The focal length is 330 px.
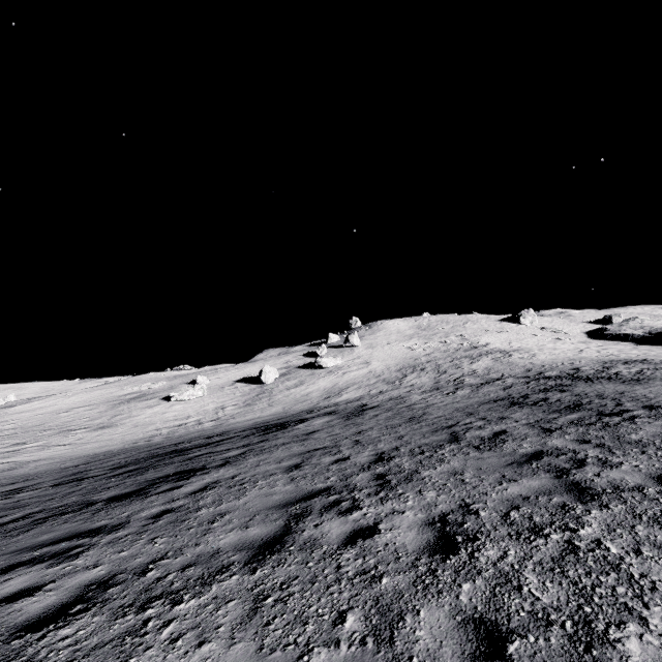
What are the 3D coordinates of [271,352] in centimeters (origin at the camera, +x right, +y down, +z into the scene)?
(-1435, 512, 7988)

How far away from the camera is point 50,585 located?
402 centimetres

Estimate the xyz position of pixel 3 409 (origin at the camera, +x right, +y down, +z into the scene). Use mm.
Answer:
(-40922, 9762, 41375)

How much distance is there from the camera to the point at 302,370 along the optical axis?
43406 millimetres

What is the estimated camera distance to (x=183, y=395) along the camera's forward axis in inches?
1399

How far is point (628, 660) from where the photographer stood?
201cm

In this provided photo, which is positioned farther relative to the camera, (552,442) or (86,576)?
(552,442)

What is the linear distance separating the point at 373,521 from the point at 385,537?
19.0 inches

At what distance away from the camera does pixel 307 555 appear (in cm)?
380

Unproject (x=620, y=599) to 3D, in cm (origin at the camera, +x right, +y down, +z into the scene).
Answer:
(217, 202, 249)

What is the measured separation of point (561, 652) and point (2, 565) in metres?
7.03

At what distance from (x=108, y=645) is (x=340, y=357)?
149ft

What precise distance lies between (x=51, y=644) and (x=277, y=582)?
1.99m

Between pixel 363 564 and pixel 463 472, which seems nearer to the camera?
pixel 363 564

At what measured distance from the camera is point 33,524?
6738 mm

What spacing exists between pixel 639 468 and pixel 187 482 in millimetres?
9076

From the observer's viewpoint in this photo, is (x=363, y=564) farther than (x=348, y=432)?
No

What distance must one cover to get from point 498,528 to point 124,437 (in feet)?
98.9

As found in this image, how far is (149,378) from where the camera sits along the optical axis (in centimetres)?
5316

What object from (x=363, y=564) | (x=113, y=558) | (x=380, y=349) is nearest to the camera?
(x=363, y=564)

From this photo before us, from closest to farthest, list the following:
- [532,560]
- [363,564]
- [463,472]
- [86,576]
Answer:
1. [532,560]
2. [363,564]
3. [86,576]
4. [463,472]

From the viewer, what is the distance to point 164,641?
9.05 ft

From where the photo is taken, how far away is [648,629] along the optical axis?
2.20 meters
